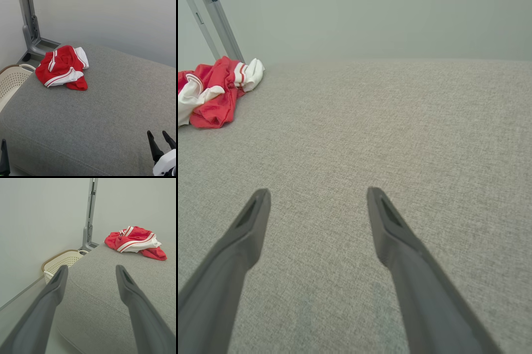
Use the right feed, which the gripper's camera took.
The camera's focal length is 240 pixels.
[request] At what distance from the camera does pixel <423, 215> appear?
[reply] Somewhere near 18.8cm.
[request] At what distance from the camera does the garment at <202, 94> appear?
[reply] Somewhere near 32.6cm.
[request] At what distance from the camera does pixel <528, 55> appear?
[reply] Somewhere near 59.3cm.
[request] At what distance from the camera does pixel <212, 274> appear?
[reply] Somewhere near 6.0cm.
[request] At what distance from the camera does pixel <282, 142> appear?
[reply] Somewhere near 27.6cm.
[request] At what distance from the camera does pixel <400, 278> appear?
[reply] Somewhere near 7.7cm.
